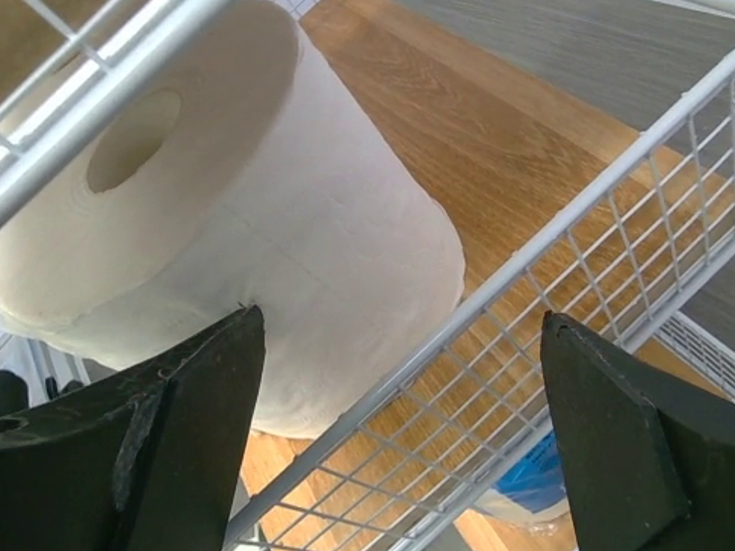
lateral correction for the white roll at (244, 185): left
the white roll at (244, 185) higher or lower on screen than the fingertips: higher
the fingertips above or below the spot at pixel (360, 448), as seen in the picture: above
